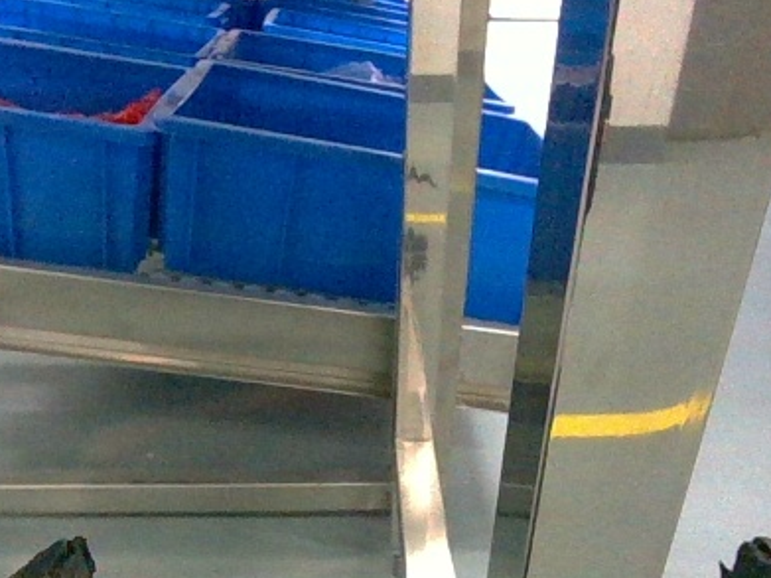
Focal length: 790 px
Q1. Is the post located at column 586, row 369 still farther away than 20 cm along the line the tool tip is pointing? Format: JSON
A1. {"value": false}

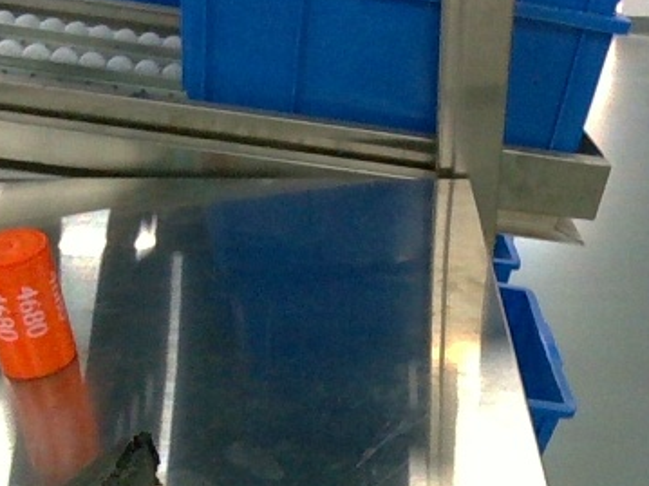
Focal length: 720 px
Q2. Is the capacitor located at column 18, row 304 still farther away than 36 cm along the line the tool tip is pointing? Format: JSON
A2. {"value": false}

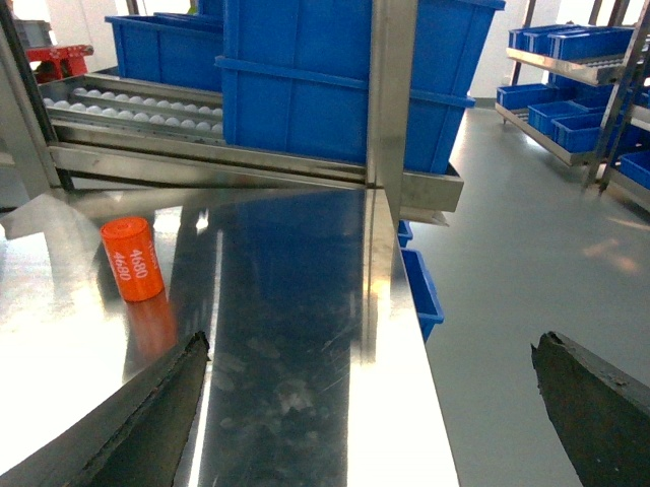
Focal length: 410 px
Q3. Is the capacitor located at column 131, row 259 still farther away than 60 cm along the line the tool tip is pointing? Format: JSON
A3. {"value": false}

